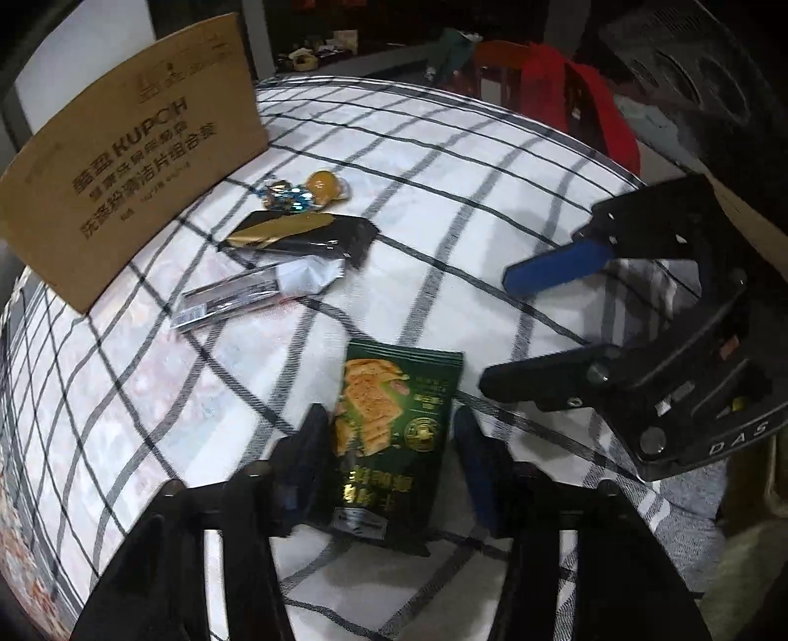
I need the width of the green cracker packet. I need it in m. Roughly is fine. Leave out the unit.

0.04

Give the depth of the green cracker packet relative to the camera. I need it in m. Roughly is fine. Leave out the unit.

0.10

